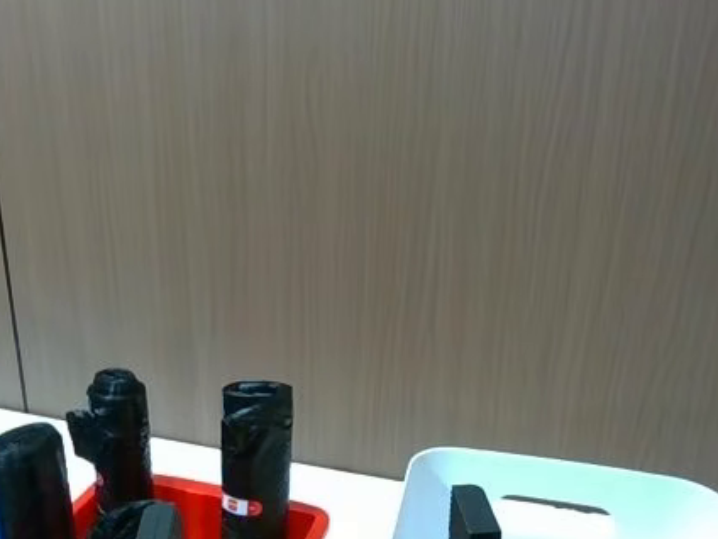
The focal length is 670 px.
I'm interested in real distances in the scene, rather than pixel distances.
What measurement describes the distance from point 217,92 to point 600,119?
0.306 meters

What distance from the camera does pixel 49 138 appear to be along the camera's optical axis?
61.7cm

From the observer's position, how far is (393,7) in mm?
522

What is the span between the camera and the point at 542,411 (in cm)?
57.4

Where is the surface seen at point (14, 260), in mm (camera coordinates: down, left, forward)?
(-10, 355, 658)

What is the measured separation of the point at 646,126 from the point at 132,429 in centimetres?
41.8

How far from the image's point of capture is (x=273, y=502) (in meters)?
0.417

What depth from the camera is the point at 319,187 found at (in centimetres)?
57.0

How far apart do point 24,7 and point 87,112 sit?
10.7 centimetres

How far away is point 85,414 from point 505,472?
28.3 cm

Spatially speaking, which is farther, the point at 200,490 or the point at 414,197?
the point at 414,197

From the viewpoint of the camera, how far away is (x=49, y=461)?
0.341 meters

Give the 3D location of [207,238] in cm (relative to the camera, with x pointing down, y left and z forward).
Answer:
(-2.9, 13.9, 60.6)

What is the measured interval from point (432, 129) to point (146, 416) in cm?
30.6

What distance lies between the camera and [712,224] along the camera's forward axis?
1.665 ft

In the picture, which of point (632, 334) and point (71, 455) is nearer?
point (632, 334)

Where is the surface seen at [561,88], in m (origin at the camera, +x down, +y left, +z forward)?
(-0.131, -0.147, 0.508)

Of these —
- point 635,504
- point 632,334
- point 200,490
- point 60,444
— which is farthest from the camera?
point 632,334

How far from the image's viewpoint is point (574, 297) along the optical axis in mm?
544

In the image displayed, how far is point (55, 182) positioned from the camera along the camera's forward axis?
627 mm

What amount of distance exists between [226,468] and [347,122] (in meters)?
0.291

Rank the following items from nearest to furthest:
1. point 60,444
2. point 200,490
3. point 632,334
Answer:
point 60,444, point 200,490, point 632,334

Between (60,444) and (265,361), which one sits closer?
(60,444)
